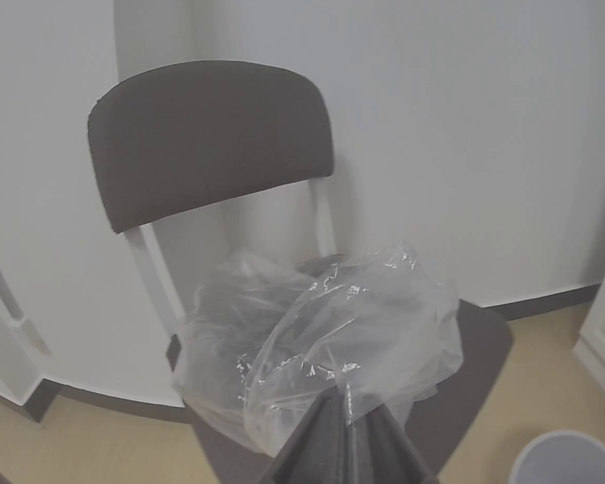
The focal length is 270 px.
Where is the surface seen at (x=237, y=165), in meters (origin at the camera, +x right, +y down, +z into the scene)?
(-0.098, -0.114, 0.397)

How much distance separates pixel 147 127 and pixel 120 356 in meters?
0.556

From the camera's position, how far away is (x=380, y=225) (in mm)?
688

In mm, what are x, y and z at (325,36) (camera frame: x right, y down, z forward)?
(37, -451, 507)

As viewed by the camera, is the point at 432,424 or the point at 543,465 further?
the point at 543,465

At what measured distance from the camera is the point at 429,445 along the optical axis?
0.190 meters

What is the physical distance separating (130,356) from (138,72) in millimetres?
589

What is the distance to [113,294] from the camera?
493 millimetres

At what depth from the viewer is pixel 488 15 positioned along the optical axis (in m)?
0.429

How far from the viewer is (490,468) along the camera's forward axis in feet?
1.328

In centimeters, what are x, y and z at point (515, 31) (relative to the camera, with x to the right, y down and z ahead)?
(50.2, -53.4, 43.0)

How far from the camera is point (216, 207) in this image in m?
0.668

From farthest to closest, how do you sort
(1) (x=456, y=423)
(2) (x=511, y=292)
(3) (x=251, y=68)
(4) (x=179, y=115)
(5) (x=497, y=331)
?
(2) (x=511, y=292) → (3) (x=251, y=68) → (4) (x=179, y=115) → (5) (x=497, y=331) → (1) (x=456, y=423)

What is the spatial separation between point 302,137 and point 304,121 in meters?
0.028

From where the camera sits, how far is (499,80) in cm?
49.4

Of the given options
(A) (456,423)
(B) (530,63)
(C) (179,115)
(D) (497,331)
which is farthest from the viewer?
(B) (530,63)

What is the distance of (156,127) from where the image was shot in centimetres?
31.8

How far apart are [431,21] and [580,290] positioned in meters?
1.104

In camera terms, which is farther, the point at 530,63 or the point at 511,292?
the point at 511,292

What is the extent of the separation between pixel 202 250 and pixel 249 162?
0.254 metres

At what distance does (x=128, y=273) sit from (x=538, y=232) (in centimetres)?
107.9

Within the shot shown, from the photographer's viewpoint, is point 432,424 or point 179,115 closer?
point 432,424

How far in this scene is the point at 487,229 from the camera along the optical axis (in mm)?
664
